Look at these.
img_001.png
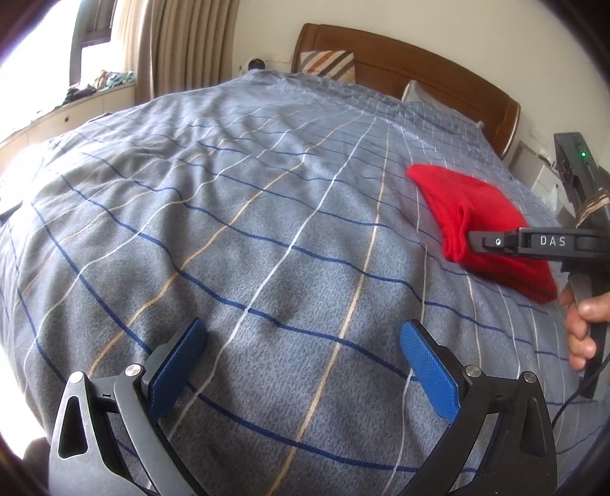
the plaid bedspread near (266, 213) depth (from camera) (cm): 17.3
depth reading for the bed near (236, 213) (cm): 16.8
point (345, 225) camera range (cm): 17.6
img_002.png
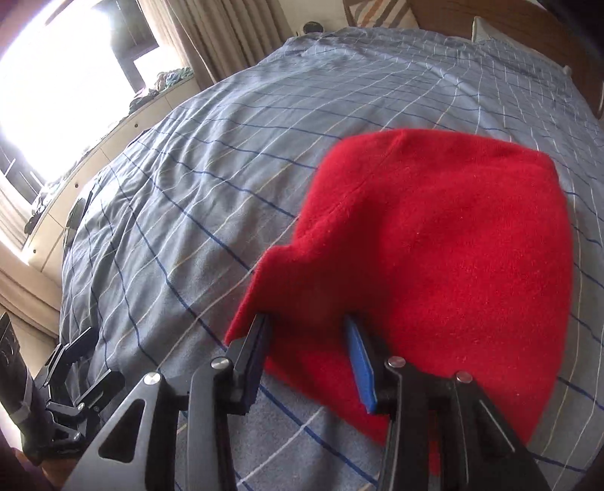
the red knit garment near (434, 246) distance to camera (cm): 10.9
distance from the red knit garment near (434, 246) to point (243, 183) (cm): 17.1
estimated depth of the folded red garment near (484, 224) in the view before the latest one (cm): 19.7
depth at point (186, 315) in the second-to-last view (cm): 10.1
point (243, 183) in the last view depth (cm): 20.6
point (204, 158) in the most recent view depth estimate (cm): 26.0
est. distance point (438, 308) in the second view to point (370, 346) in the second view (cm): 4.4
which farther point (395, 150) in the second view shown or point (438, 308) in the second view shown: point (395, 150) in the second view shown
